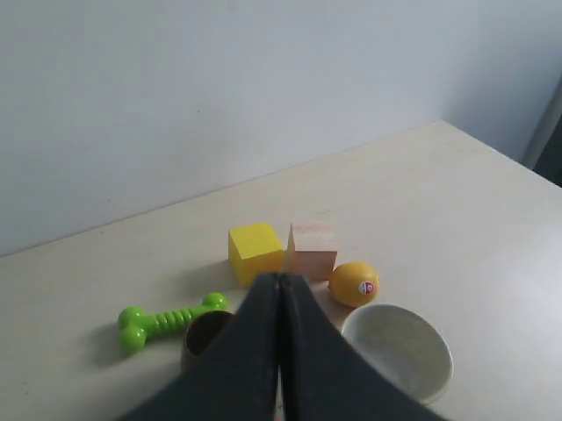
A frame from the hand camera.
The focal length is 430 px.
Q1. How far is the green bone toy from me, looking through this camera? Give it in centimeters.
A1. 52.5

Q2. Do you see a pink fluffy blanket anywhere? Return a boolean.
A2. False

